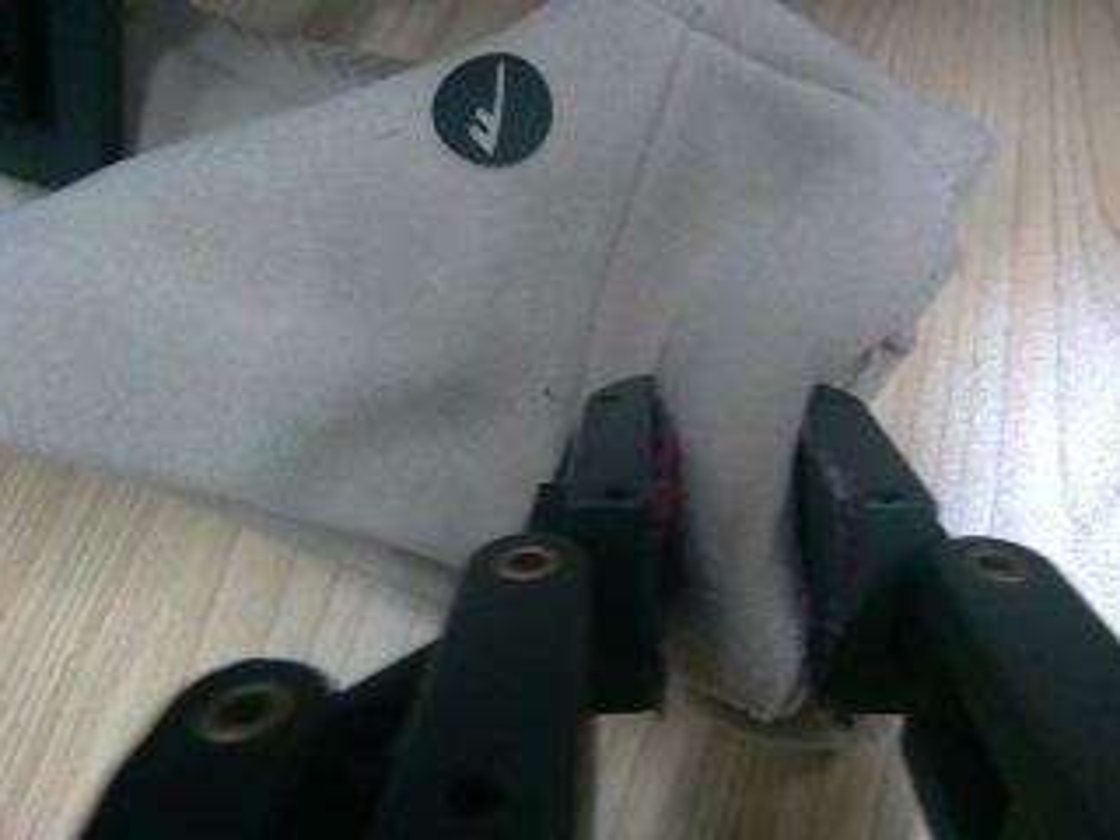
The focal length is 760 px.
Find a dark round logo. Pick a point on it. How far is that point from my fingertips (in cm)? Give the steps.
Where the fingertips would meet: pixel (716, 464), depth ≈ 11.2 cm
Dark round logo: pixel (491, 106), depth ≈ 9.1 cm
Forward = object depth - fingertip depth = 9.1 - 11.2 = -2.1 cm
Right of the fingertips ≈ -2.9 cm
Down from the fingertips ≈ -4.4 cm
Distance = √(forward² + right² + down²) = √((-2.1)² + (-2.9)² + (-4.4)²) = 5.7 cm
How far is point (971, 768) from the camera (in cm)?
6.2
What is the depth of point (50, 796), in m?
0.115
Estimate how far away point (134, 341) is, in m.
0.089
